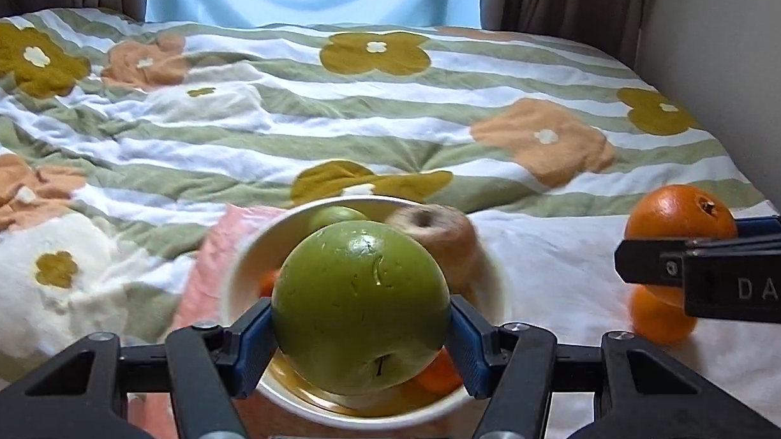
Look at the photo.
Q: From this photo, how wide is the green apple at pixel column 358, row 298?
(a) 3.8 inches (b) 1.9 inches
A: b
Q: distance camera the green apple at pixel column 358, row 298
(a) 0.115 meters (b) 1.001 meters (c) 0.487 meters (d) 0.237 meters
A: a
